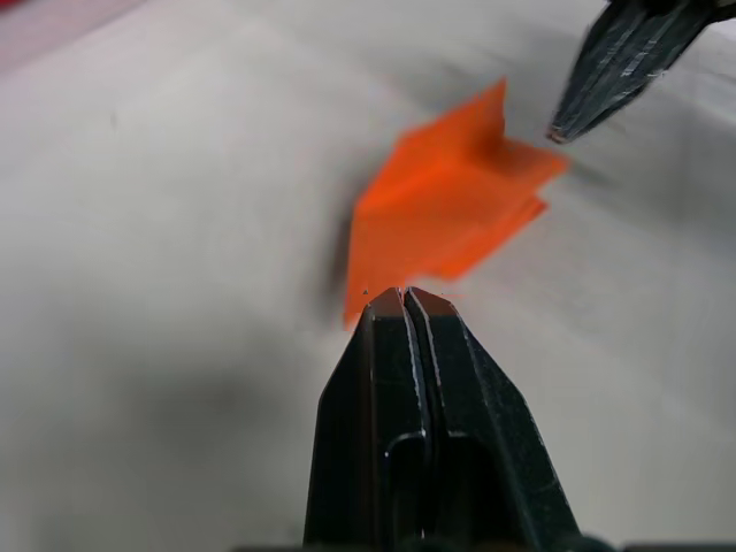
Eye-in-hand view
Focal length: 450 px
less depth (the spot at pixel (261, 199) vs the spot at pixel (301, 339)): the spot at pixel (301, 339)
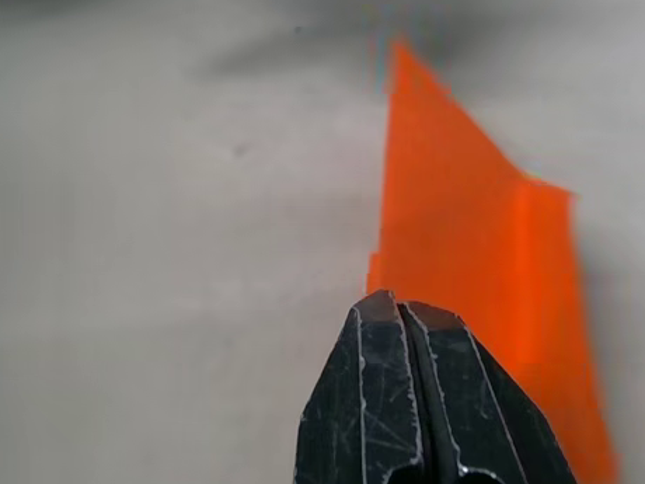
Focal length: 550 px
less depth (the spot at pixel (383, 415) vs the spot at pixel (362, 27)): the spot at pixel (383, 415)
